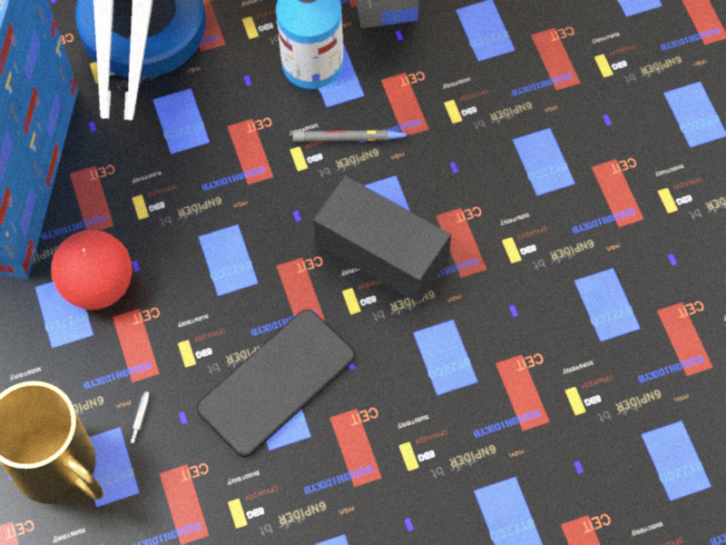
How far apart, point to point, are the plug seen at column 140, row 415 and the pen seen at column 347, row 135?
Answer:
About 0.37m.
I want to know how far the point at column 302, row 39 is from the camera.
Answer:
About 1.62m.
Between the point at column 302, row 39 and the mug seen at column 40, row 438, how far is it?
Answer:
About 0.48m.
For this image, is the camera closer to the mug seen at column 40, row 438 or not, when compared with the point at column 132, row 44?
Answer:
No.
